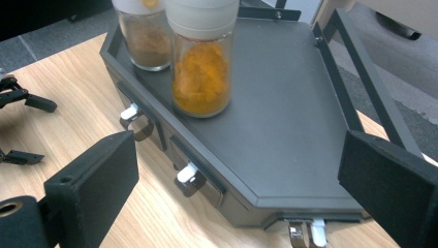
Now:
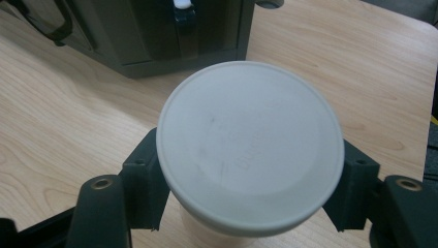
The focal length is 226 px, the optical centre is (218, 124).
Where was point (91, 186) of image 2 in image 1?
on the gripper
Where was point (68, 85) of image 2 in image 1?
[183, 217]
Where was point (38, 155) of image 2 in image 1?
out of view
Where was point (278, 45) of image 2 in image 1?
hidden
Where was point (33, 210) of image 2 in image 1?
out of view
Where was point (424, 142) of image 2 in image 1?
out of view
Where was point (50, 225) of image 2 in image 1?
on the gripper
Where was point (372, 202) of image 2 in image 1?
on the gripper
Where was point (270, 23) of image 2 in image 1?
hidden
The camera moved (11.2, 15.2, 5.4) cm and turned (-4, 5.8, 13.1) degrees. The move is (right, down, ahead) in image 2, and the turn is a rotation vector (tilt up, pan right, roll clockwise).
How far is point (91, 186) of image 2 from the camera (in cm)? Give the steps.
In image 1: it moves with the camera, so can't triangulate
Depth by eye ≈ 6.5 cm
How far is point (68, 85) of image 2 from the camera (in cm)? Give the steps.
In image 1: (183, 217)
Lens distortion: small
With the camera's turn undone = (183, 217) rotated by (4, -5.8, -13.1) degrees = (181, 208)
Shift in y = 208 − 85 = 123 px
Pixels from centre = 208 − 124 = 84 px
Depth = (focal length × move down − pixels from centre × move ahead) ÷ shift = (226 × 15.2 − 84 × 5.4) ÷ 123 = (3435.2 − 453.6) ÷ 123 = 2981.6 ÷ 123 = 24.2 cm
